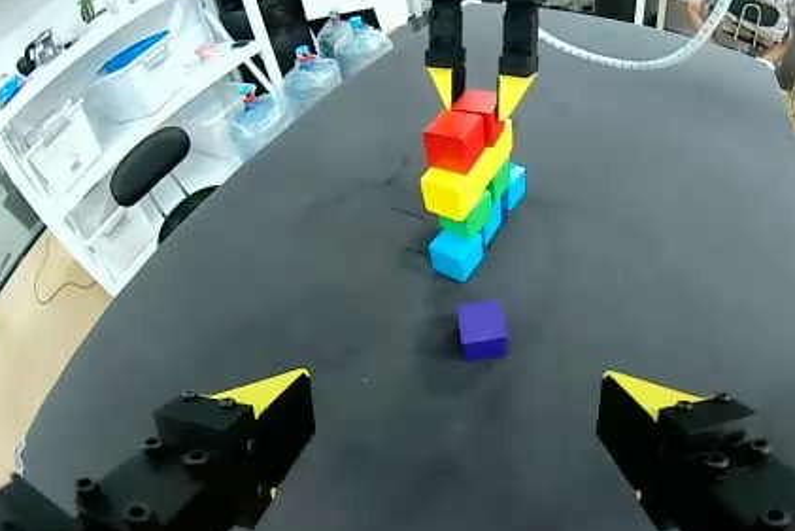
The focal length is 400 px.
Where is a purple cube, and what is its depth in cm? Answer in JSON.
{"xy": [480, 318], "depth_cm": 26.0}
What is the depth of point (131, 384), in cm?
26.4
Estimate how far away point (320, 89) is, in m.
1.54
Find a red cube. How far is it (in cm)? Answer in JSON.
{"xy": [456, 142], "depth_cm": 24.8}
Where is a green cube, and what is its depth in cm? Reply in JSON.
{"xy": [467, 227], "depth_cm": 28.9}
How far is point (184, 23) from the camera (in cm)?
141.6
